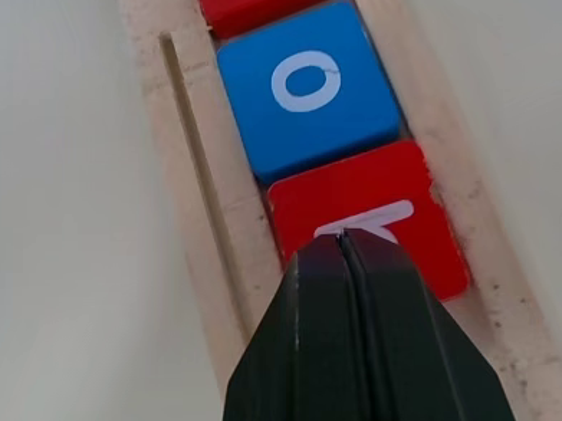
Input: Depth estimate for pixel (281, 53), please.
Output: 12.2 centimeters
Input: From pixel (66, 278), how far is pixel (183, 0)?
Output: 7.2 centimeters
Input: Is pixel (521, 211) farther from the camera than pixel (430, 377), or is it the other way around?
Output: Pixel (521, 211)
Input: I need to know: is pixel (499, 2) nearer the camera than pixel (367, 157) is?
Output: Nope
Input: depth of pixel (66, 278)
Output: 13.9 centimeters
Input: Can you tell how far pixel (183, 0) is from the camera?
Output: 13.6 centimeters
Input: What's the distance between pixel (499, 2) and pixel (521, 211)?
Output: 5.3 centimeters
